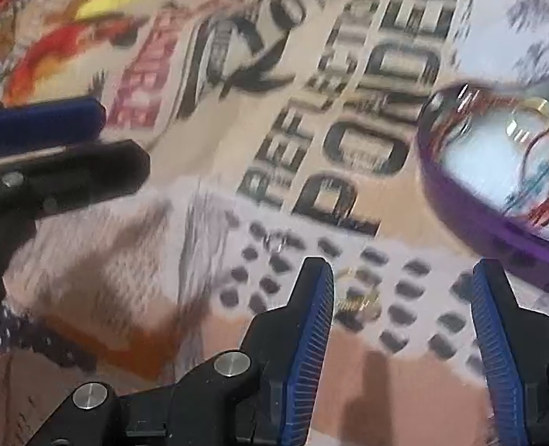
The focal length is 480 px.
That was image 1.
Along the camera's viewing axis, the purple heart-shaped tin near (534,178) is 0.165 m out.
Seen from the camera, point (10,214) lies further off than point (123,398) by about 0.033 m.
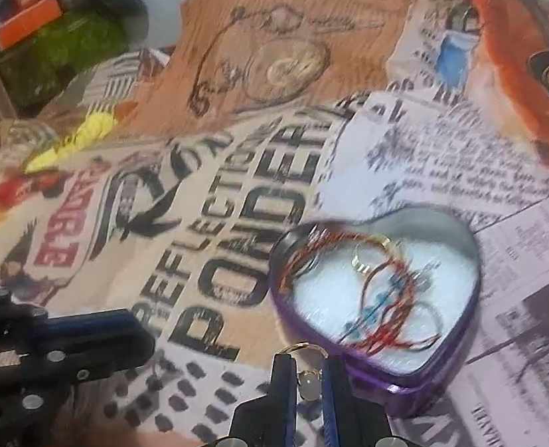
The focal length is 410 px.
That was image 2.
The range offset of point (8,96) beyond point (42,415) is 1.410 m.
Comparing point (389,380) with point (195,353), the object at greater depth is point (195,353).
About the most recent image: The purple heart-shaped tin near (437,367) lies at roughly 0.136 m from the camera.
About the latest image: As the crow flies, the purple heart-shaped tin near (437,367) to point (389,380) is 0.019 m.
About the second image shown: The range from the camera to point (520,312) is 0.169 m.
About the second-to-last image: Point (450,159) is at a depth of 0.179 m.
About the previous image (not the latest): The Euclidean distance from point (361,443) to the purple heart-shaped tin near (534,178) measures 0.118 m.
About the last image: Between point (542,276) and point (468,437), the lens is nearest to point (468,437).
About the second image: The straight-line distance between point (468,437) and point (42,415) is 0.152 m.
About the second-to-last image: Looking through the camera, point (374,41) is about 0.256 m away.
